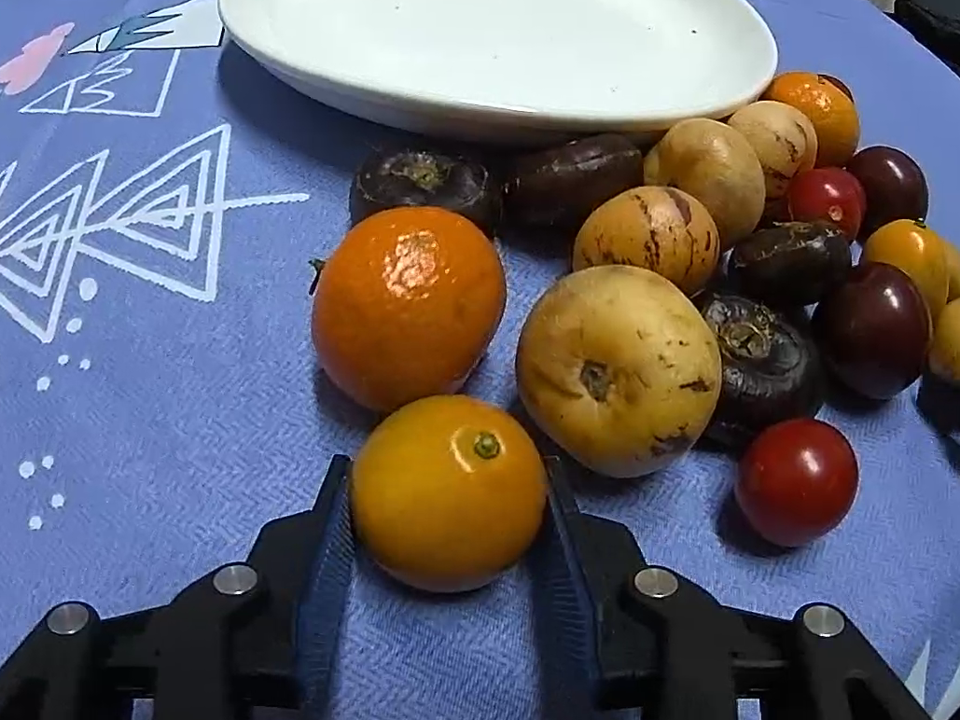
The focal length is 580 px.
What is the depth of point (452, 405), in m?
0.11
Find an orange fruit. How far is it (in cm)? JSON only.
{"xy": [410, 293], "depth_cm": 11.1}
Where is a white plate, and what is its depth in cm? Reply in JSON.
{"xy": [437, 19], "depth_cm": 24.6}
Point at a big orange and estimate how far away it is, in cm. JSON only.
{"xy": [826, 99], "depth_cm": 18.0}
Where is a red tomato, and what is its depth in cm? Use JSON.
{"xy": [800, 474], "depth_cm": 10.2}
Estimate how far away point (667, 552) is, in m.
0.12
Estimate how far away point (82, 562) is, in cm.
10.8
